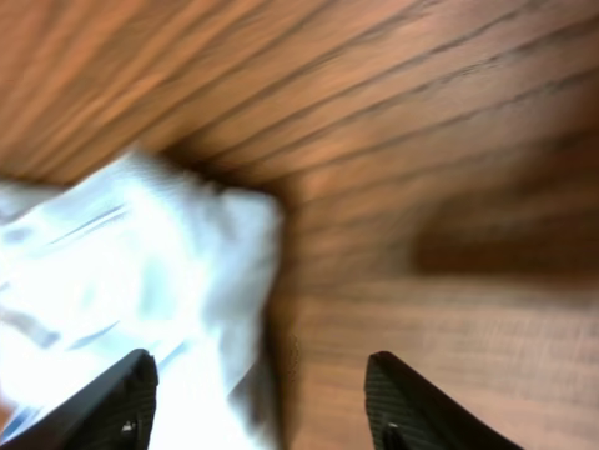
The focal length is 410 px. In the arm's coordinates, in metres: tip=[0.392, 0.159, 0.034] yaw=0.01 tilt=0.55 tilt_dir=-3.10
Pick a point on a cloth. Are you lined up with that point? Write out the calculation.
Cloth: at (120, 264)
Where the gripper would land: (327, 288)
Error right in the image ≈ -0.076 m
Error up in the image ≈ -0.007 m, ignoring height (the point only appears above the landing spot because of the viewpoint)
Image right, in the arm's axes = (cos(yaw), sin(yaw)) = (cos(0.01), sin(0.01)) = (1.000, 0.010)
Image up, in the arm's axes = (-sin(yaw), cos(yaw)) = (-0.010, 1.000)
Move = error right × image right + error up × image up = -0.076 × (1.000, 0.010) + (-0.007) × (-0.010, 1.000) = (-0.076, -0.008) m
Goal = tip + move = (0.392, 0.159) + (-0.076, -0.008) = (0.316, 0.151) m
Distance to move = √((-0.076)² + (-0.008)²) = 0.076 m
Lined up (within 0.02 m)? 0.076 ≥ 0.02, so no
